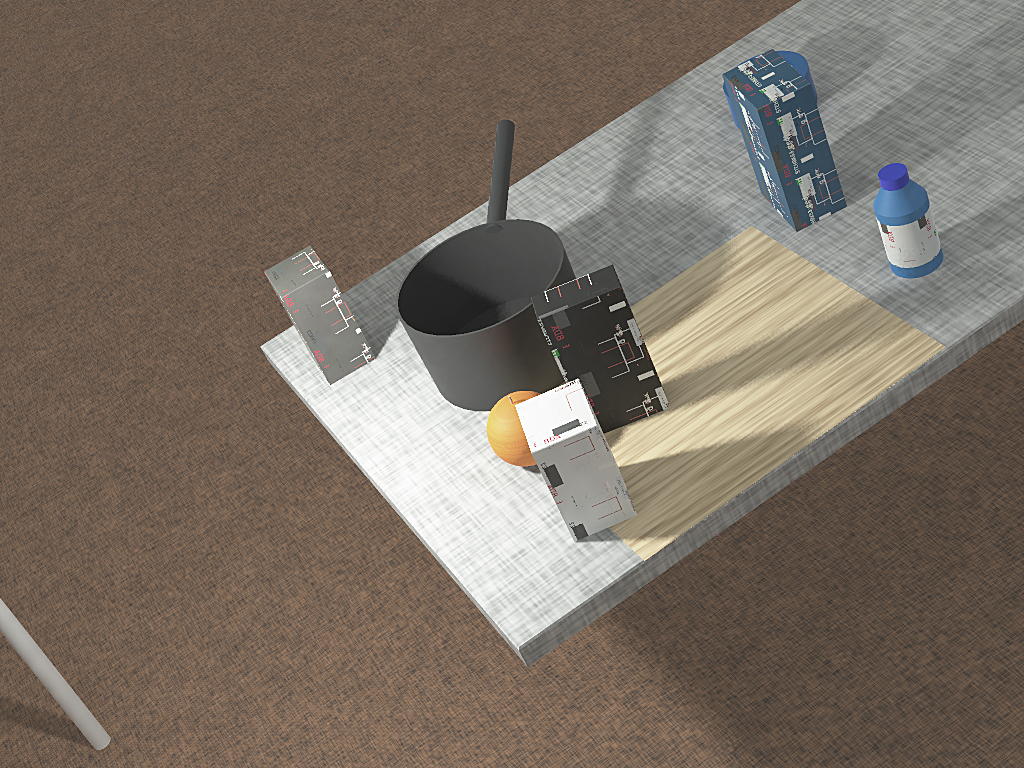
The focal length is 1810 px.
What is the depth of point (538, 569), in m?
1.806
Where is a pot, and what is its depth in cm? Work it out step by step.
Pixel: (483, 296)
Edge pixels: (396, 307), (560, 241)
Apparent size = sqrt((560 - 396)^2 + (307 - 241)^2) = 177 px
Physical size ≈ 19.9 cm
Depth = focal length * physical size / apparent size = 1810 * 19.9 / 177 = 203.5 cm
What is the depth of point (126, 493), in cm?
319.7
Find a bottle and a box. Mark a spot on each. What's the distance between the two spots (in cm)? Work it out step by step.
Bottle: at (906, 224), depth ≈ 188.7 cm
Box: at (575, 460), depth ≈ 175.5 cm
Gap in the image plane ≈ 42.3 cm
Depth gap = 188.7 - 175.5 = 13.2 cm
Distance = sqrt(gap in the image plane^2 + depth gap^2) = sqrt(42.3^2 + 13.2^2) = 44.3 cm
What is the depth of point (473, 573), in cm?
183.5
